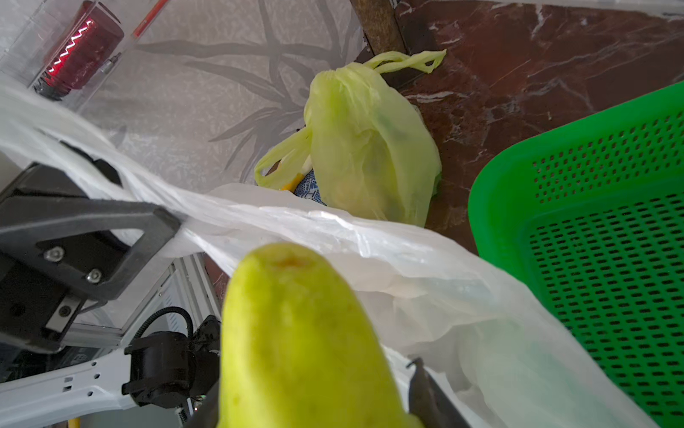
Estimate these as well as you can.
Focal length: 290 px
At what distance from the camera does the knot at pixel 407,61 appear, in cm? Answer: 36.9 cm
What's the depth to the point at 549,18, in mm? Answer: 442 mm
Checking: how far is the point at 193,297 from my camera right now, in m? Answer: 0.601 m
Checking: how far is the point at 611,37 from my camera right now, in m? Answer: 0.388 m
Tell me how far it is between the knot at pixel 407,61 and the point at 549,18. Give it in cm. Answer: 24.8 cm
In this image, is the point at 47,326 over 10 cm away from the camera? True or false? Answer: True
